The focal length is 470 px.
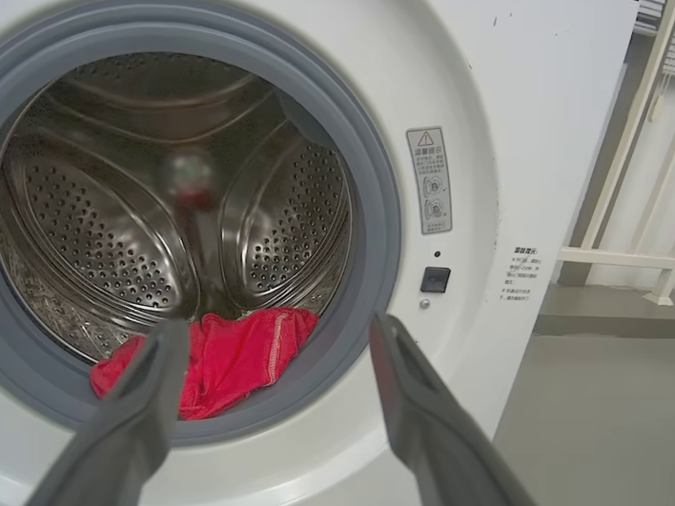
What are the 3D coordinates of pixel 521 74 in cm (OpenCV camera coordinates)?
(11.9, -11.6, 31.4)

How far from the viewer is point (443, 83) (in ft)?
1.03

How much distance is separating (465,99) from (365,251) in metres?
0.12

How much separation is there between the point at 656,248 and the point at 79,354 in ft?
5.67

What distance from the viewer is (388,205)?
341 mm

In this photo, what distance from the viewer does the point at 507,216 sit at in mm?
351

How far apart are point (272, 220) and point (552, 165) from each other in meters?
0.42

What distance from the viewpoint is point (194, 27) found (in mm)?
260

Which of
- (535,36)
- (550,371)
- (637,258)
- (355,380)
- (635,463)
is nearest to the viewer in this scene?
(535,36)

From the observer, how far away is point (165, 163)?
2.000ft

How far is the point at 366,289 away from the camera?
1.188 ft

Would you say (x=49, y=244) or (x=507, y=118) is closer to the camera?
(x=507, y=118)

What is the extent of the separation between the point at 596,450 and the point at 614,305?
670mm

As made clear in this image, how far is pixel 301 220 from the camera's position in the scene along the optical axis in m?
0.69

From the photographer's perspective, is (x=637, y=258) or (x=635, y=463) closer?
(x=635, y=463)

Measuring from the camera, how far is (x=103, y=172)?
23.58 inches

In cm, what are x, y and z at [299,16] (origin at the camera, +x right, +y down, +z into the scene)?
(-2.3, -14.1, 27.6)

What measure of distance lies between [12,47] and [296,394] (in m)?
0.31

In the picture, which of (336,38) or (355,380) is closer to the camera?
(336,38)

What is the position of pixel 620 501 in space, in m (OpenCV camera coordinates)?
(0.464, 0.411, 0.805)

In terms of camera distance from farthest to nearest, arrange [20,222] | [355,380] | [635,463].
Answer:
[635,463]
[20,222]
[355,380]

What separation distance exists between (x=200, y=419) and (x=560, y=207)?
323 mm

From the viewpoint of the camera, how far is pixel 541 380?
3.643ft
